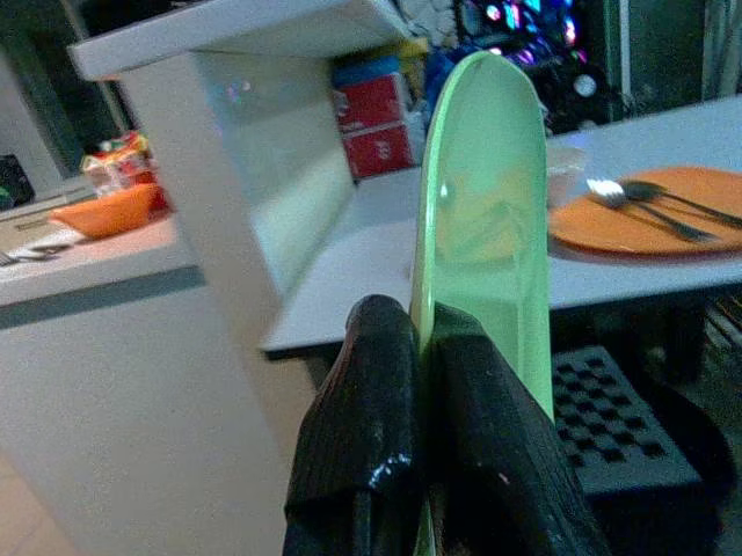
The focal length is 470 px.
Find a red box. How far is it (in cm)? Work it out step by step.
Location: (372, 103)
Edge pixels: (337, 111), (404, 95)
Size in the image = √((404 - 337)² + (111 - 95)²) = 69 px
Actual size ≈ 14.8 cm
Depth = focal length · actual size / size in the image = 470 · 14.8 / 69 = 100.8 cm
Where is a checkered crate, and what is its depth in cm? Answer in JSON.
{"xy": [619, 451], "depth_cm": 78.0}
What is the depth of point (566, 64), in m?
1.20
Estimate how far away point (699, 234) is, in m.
0.42
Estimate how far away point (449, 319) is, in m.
0.08
